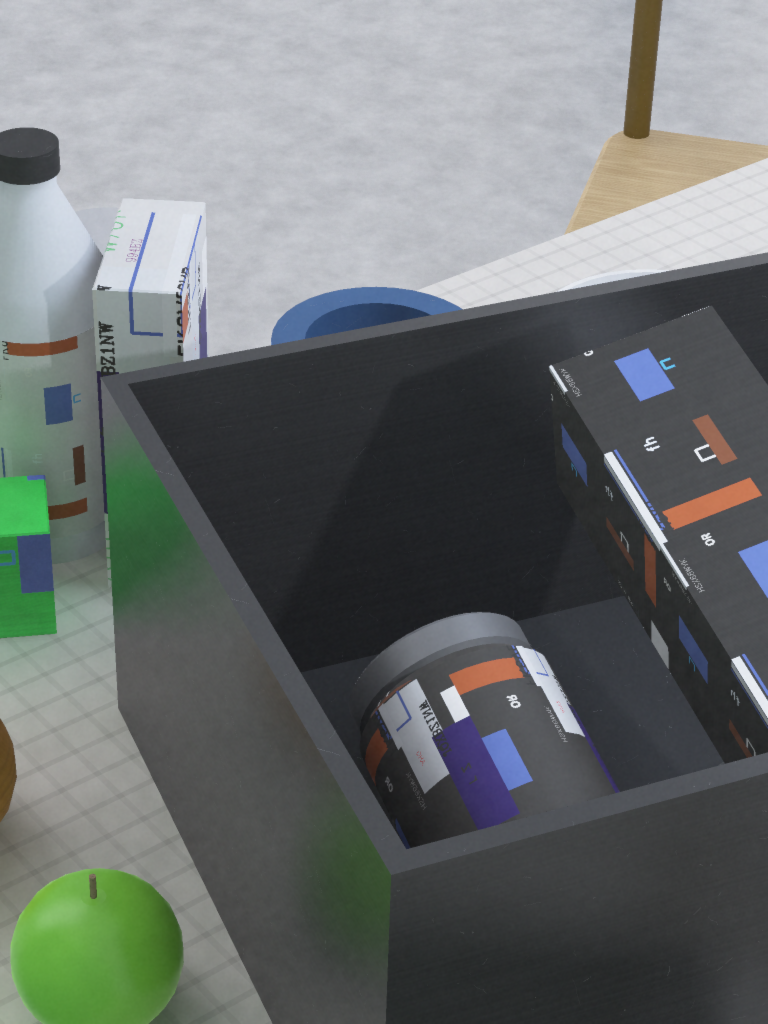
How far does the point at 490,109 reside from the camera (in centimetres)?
358.1

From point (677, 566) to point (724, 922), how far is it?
0.433ft

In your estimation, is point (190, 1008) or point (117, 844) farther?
point (117, 844)

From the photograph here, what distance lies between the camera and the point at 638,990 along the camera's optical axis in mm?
766

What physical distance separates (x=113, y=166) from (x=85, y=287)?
241.2cm

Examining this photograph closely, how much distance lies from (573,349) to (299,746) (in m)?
0.298

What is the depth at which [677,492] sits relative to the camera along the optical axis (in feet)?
2.778

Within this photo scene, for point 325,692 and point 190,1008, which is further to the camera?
point 325,692

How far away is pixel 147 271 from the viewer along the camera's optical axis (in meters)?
1.003

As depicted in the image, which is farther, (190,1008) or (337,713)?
(337,713)

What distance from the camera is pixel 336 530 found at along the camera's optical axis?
3.258 feet

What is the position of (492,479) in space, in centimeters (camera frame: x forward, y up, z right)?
(101.2, 1.4, 4.7)

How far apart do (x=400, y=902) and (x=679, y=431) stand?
0.811 feet

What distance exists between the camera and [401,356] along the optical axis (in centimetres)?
95.5

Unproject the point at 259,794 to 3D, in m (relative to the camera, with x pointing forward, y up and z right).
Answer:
(0.814, -0.100, -0.044)

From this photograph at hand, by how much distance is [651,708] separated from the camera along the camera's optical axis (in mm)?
1016

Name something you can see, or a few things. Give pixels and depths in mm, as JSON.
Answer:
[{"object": "bottle", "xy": [49, 343], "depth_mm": 1028}]

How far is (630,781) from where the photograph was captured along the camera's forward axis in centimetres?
97.6
